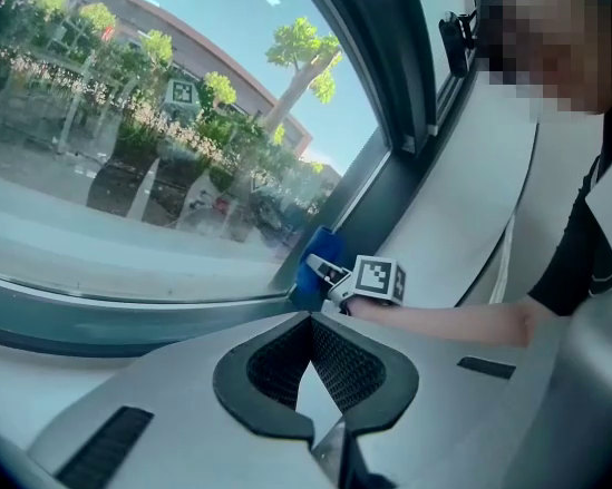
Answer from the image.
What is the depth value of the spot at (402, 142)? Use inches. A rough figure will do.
15

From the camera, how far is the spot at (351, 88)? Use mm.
264

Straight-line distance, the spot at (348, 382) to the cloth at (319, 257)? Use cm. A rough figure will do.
27

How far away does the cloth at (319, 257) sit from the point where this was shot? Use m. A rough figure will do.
0.34

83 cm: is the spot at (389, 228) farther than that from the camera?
no

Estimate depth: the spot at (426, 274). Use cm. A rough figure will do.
36

